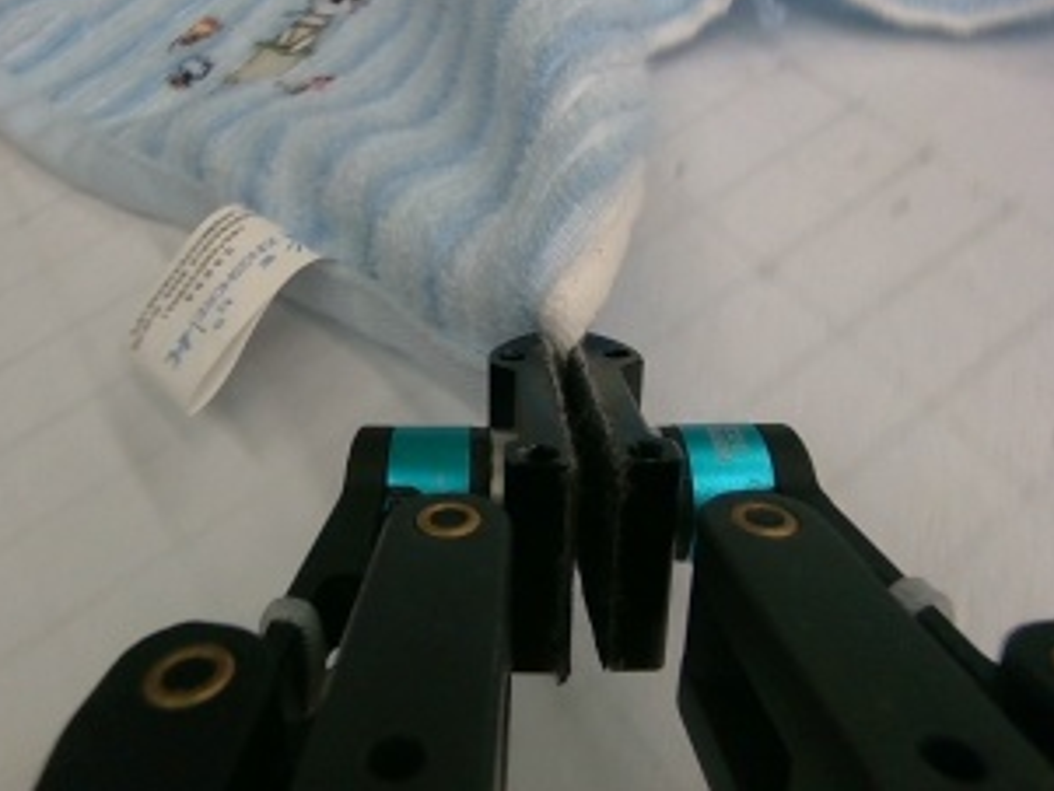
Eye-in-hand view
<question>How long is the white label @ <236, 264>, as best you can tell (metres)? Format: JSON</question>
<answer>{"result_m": 0.035}</answer>
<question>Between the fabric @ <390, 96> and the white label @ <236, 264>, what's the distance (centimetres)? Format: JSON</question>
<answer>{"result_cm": 7.3}</answer>
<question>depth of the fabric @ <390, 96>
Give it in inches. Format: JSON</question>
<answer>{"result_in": 7.1}</answer>
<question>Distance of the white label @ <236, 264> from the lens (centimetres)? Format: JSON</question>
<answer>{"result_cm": 12.9}</answer>
